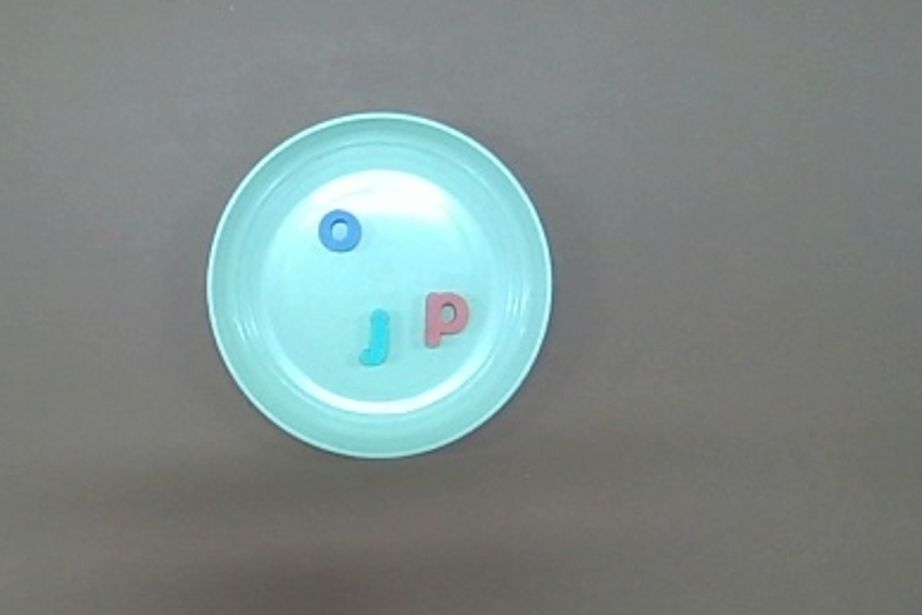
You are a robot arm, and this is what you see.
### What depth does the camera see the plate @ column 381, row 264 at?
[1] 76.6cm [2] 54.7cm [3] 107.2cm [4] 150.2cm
2

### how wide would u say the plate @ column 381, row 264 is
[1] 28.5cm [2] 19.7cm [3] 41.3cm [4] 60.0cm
2

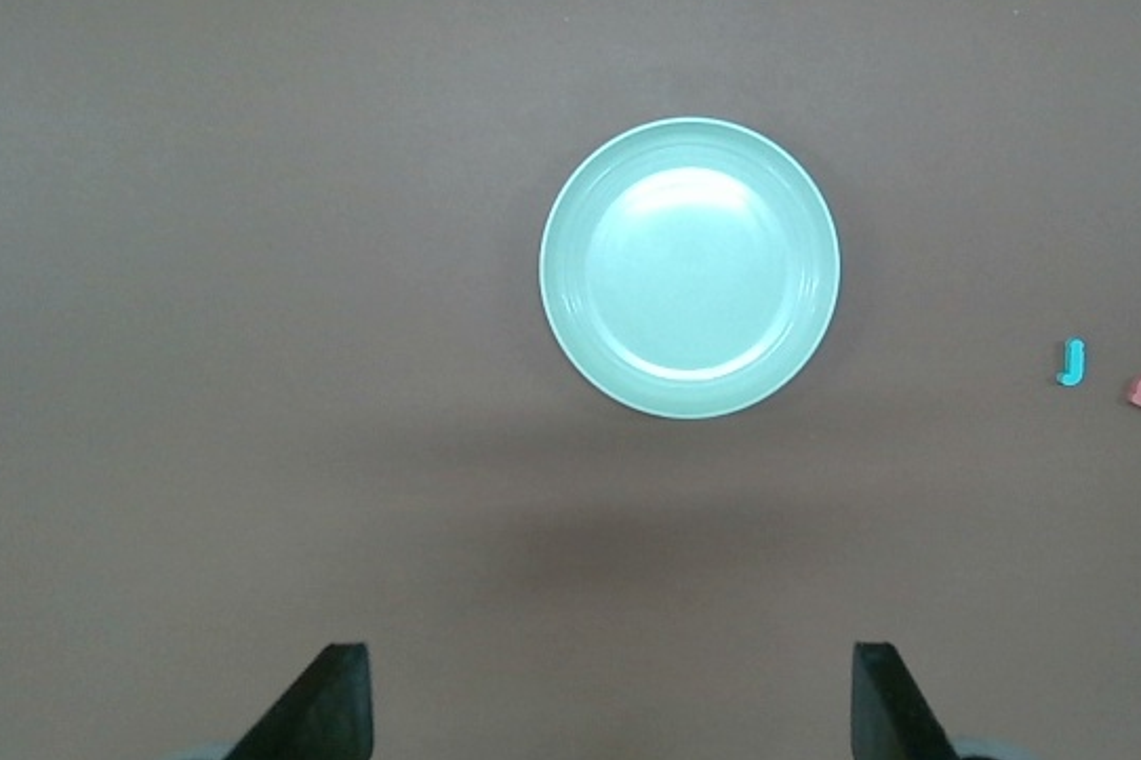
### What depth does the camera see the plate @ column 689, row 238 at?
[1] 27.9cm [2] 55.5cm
2

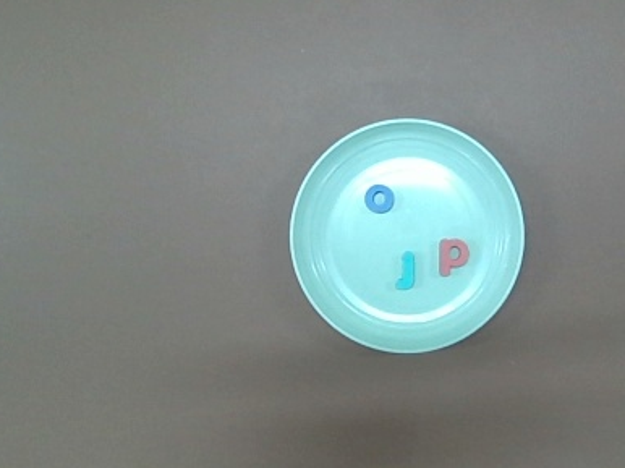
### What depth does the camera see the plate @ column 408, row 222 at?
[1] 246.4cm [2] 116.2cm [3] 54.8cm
3

